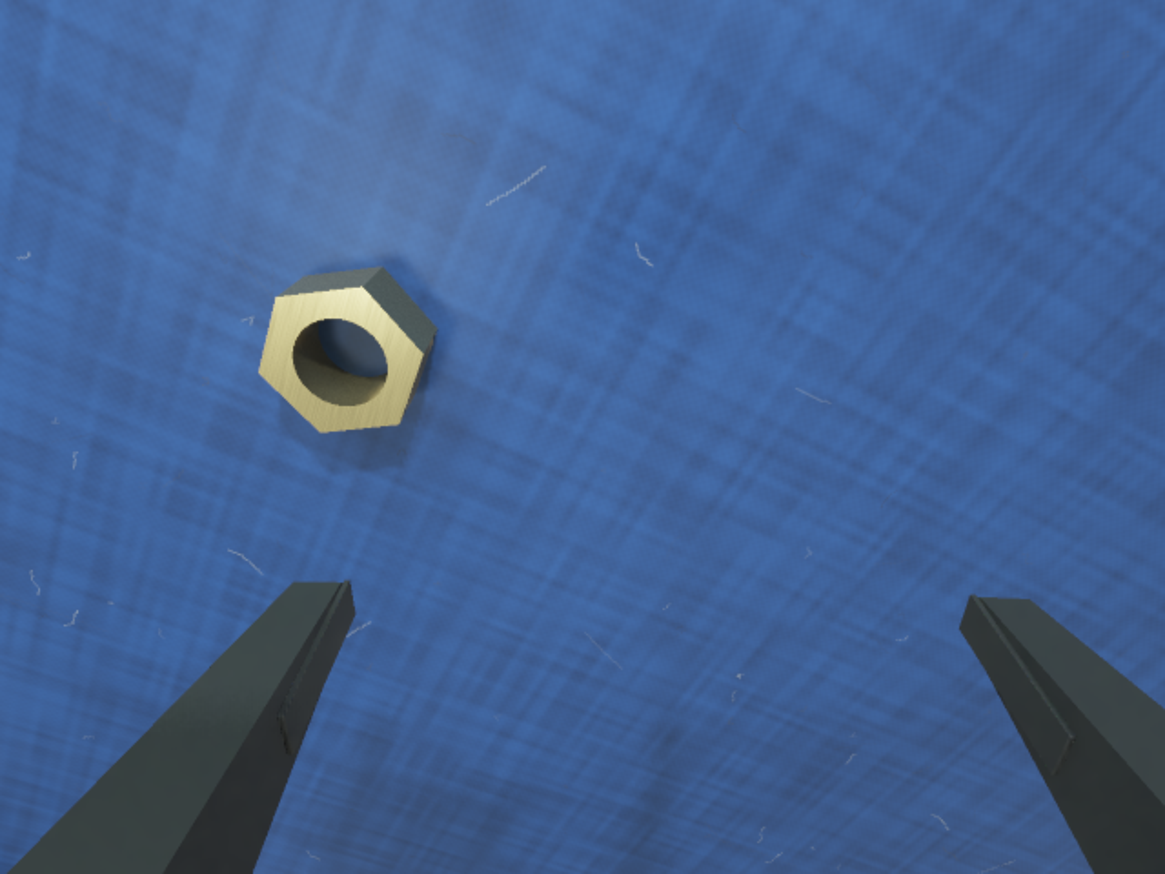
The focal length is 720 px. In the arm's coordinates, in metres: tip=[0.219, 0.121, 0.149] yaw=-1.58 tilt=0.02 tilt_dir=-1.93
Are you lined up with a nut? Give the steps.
Nut: at (321, 376)
Spot straight below the gripper: (623, 339)
Offset right in the image ≈ -0.085 m
Offset up in the image ≈ -0.009 m
Image right, in the arm's axes = (cos(yaw), sin(yaw)) = (cos(-1.58), sin(-1.58)) = (-0.009, -1.000)
Image up, in the arm's axes = (-sin(yaw), cos(yaw)) = (1.000, -0.009)
Move = offset right * image right + offset up * image up = -0.085 * (-0.009, -1.000) + (-0.009) * (1.000, -0.009) = (-0.008, 0.085) m
Target = tip + move = (0.219, 0.121) + (-0.008, 0.085) = (0.211, 0.206) m
Distance to move = sqrt((-0.008)^2 + 0.085^2) = 0.085 m
Lined up (within 0.02 m)? 0.085 >= 0.02, so no
